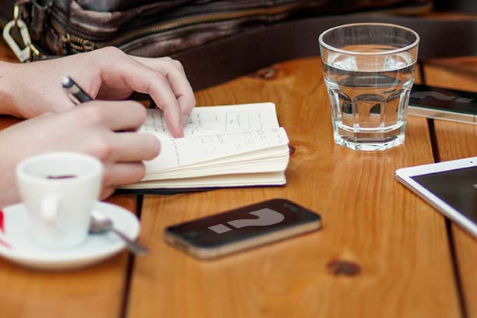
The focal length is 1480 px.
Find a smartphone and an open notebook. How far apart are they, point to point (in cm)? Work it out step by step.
Smartphone: pixel (243, 229), depth ≈ 105.4 cm
Open notebook: pixel (218, 149), depth ≈ 114.0 cm
Gap in the image plane ≈ 6.0 cm
Depth gap = 114.0 − 105.4 = 8.6 cm
Straight-line distance = √(gap in the image plane² + depth gap²) = √(6.0² + 8.6²) = 10.5 cm
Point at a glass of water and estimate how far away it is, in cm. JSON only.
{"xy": [369, 82], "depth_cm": 119.3}
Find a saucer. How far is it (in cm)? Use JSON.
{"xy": [32, 255], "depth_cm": 99.0}
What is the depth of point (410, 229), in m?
1.068
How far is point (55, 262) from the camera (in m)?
0.992
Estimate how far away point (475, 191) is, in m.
1.113
